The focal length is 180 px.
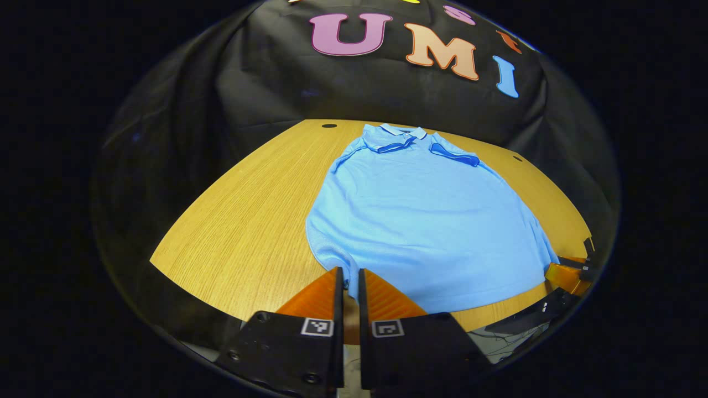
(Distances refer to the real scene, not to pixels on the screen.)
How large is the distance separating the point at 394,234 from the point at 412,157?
24.9cm

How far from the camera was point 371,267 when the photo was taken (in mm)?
166

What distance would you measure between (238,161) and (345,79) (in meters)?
0.62

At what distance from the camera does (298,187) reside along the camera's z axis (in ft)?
0.85

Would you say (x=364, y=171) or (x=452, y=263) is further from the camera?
(x=364, y=171)

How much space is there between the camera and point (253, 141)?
635 mm

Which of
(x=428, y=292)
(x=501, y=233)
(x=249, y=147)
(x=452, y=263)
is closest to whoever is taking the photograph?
(x=428, y=292)

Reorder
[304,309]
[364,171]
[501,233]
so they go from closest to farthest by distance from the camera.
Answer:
[304,309] → [501,233] → [364,171]

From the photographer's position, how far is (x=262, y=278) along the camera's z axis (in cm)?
14.1

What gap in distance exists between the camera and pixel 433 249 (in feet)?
0.59

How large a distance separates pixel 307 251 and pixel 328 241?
25 millimetres

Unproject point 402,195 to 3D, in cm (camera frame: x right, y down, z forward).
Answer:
(7.1, -1.4, 25.9)

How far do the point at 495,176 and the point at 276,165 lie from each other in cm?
49.0

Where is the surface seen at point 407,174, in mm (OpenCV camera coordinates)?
(96, -61, 310)

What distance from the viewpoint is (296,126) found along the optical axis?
0.55 meters

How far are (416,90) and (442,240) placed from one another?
65.1 cm

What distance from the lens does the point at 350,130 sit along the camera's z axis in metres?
0.51

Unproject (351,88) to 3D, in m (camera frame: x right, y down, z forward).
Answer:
(-0.014, -0.499, 0.544)

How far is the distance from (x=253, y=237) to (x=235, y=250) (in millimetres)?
28

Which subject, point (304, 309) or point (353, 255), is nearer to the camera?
point (304, 309)

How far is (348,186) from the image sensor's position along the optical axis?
0.888 feet

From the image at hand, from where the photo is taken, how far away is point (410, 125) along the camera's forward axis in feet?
2.08

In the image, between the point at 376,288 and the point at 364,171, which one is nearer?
the point at 376,288
